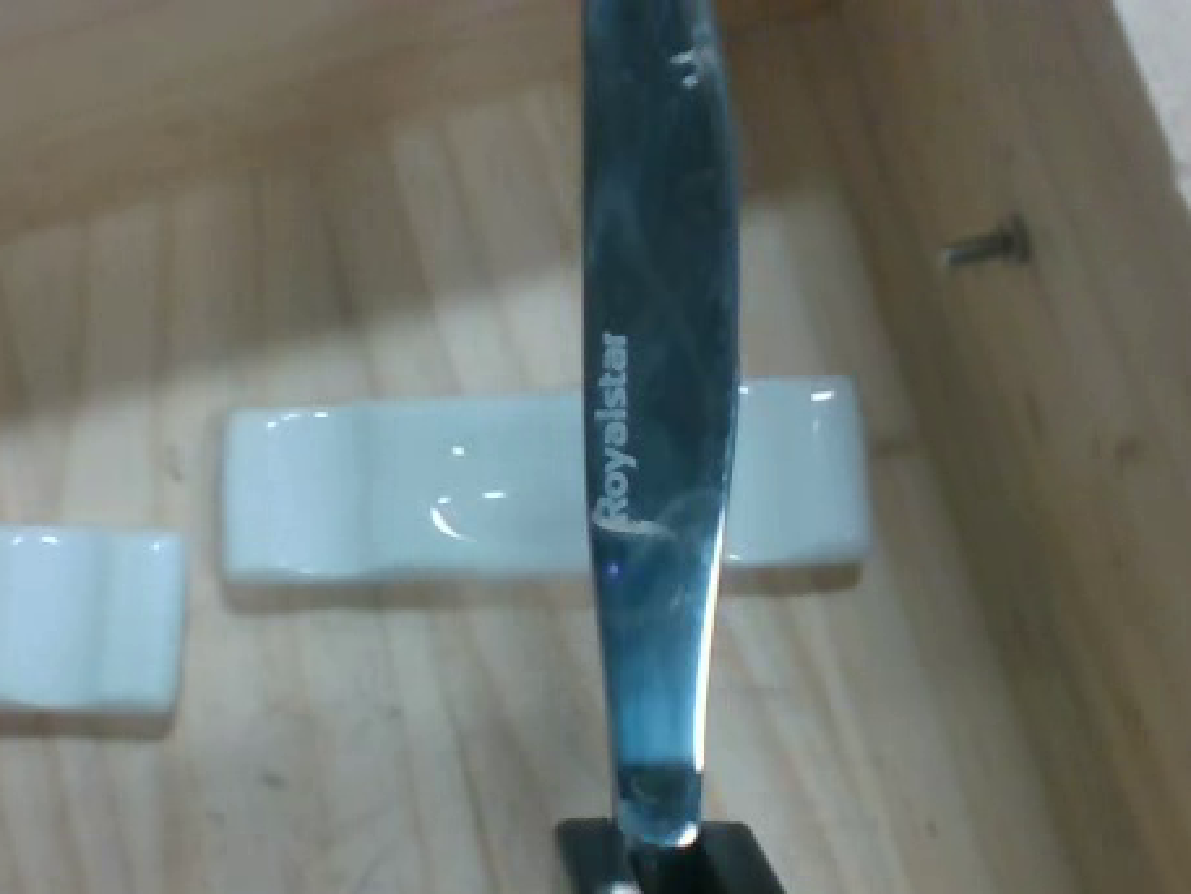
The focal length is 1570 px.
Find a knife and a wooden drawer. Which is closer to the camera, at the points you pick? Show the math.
Knife: pixel (663, 358), depth ≈ 17.0 cm
Wooden drawer: pixel (123, 220), depth ≈ 30.7 cm
Depths: 17.0 < 30.7
Closer to the camera: knife
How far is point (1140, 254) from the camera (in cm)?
20.9
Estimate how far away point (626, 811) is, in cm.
17.7
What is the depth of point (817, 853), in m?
0.27
